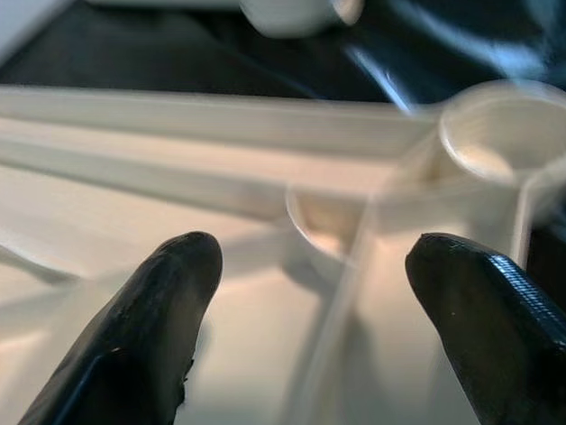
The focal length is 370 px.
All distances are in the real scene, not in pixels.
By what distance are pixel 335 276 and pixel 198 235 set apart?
0.059 metres

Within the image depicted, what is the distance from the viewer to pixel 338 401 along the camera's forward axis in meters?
0.112

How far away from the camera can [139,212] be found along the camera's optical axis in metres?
0.196

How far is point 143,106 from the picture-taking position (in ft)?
0.756

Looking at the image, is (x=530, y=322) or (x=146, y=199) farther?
(x=146, y=199)

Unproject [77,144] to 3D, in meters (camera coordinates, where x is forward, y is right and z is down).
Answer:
(0.239, -0.134, -0.044)

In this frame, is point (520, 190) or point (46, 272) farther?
point (46, 272)

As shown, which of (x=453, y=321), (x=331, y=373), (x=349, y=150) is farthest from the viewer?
(x=349, y=150)

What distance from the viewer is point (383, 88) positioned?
201 millimetres

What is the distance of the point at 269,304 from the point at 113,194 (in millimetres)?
125

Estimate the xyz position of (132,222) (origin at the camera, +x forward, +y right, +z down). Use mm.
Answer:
(192, -79, 5)

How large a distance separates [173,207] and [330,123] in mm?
90

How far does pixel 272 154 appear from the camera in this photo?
0.186m

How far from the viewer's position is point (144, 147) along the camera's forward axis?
21.8cm

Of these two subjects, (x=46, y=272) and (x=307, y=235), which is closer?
(x=307, y=235)

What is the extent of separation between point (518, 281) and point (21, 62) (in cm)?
48.2

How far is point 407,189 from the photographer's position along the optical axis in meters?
0.150

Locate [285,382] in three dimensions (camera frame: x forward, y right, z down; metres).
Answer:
(0.119, 0.001, 0.055)

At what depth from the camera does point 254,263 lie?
0.151m

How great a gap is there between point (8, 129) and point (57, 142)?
0.209 feet

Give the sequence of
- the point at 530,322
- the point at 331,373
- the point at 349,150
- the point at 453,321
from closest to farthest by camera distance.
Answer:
1. the point at 530,322
2. the point at 453,321
3. the point at 331,373
4. the point at 349,150

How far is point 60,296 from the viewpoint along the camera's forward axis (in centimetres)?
17.2

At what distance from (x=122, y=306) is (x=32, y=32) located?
0.497 m
